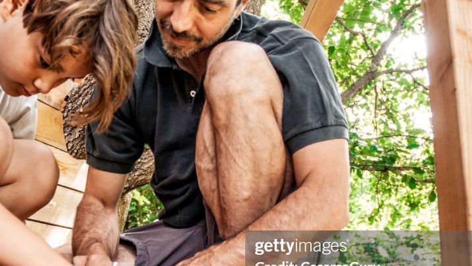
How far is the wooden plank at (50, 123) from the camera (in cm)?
281.4
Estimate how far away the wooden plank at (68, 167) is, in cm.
293.2
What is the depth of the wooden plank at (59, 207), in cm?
284.0
